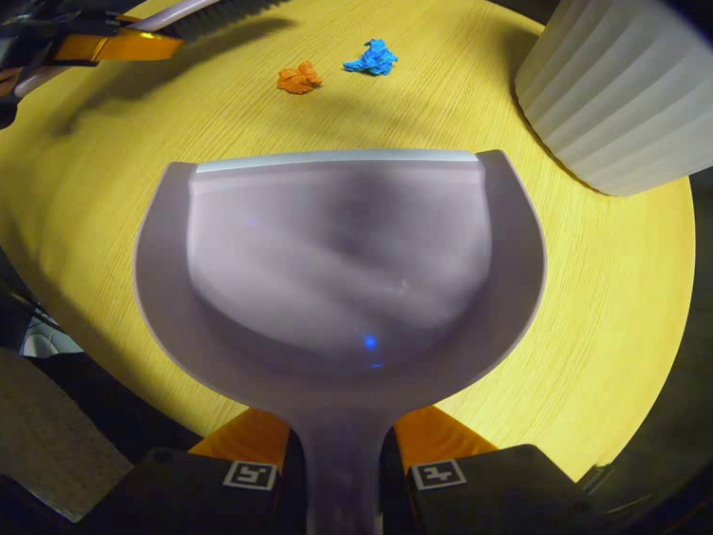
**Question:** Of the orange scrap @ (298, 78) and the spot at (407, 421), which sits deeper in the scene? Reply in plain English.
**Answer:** The orange scrap @ (298, 78), I'd say.

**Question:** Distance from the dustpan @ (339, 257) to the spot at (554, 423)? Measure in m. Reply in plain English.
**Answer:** Looks like 0.237 metres.

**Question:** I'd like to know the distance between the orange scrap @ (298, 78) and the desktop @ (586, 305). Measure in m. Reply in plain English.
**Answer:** Somewhere around 0.319 metres.

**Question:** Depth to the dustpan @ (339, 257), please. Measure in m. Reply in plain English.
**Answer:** About 0.163 metres from the camera.

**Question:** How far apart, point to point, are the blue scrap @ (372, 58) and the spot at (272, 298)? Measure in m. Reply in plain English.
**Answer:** That's roughly 0.237 metres.

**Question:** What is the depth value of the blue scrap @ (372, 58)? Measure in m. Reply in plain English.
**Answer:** That's 0.205 metres.

